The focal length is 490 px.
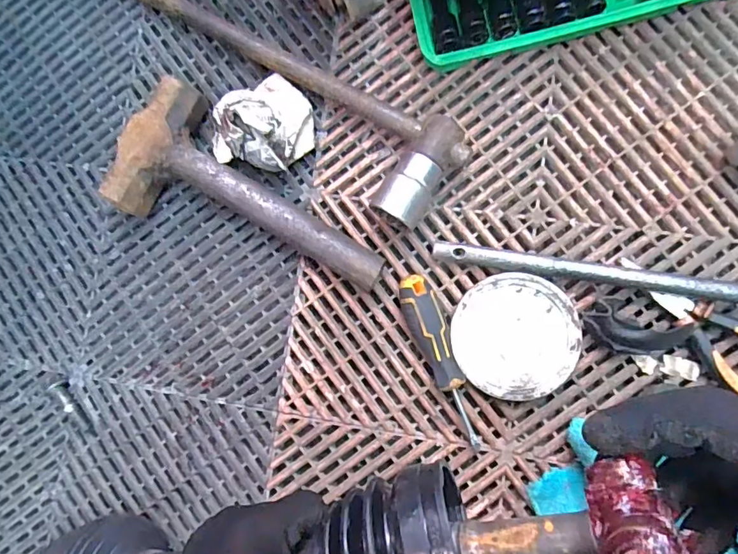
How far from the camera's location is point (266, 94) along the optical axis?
0.455 m

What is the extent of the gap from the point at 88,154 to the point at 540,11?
43.8 cm

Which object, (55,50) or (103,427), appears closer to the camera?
(103,427)

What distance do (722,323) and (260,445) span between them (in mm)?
397

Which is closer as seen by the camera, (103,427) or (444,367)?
(444,367)

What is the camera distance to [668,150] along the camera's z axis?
41.7 cm

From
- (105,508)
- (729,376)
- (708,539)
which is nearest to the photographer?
(708,539)

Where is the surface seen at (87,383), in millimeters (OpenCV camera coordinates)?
(-269, 101, 464)

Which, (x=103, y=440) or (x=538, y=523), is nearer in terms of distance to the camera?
(x=538, y=523)

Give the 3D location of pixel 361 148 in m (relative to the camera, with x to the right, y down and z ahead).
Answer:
(-0.007, -0.119, 0.454)

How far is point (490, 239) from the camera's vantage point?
0.428 meters

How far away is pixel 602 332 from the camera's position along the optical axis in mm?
393

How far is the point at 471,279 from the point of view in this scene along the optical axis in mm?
432

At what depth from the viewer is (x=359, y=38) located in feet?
1.518

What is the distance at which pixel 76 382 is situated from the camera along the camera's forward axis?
0.463m

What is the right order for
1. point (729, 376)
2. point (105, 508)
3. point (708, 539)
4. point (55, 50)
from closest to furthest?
1. point (708, 539)
2. point (729, 376)
3. point (105, 508)
4. point (55, 50)

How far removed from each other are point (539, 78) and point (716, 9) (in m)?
0.155

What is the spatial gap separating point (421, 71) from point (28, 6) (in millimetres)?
424

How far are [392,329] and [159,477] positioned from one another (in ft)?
0.828

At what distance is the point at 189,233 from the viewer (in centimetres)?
46.9

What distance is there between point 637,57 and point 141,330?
1.669ft

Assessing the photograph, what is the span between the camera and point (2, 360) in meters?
0.475

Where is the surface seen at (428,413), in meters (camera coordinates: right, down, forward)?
(0.051, 0.119, 0.426)
